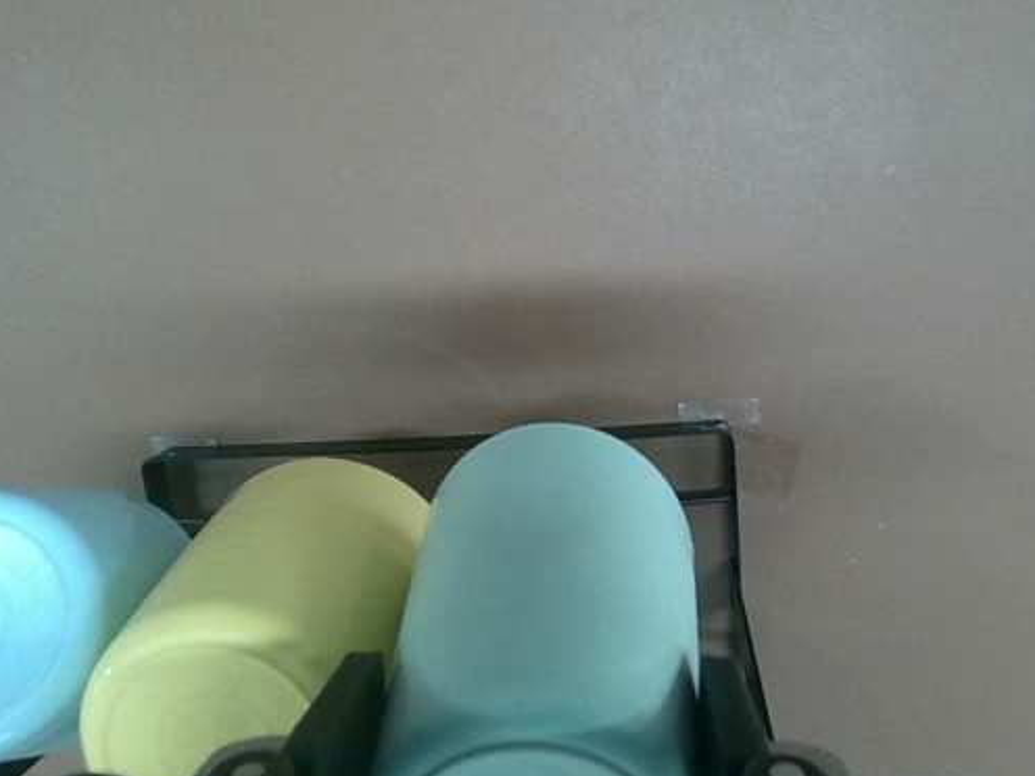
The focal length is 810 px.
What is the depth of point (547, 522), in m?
0.167
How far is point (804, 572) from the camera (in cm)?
31.9
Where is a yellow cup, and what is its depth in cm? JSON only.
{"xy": [291, 580], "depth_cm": 17.4}
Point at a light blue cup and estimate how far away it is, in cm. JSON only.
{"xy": [533, 774], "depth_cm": 12.4}
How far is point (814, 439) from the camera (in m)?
0.306
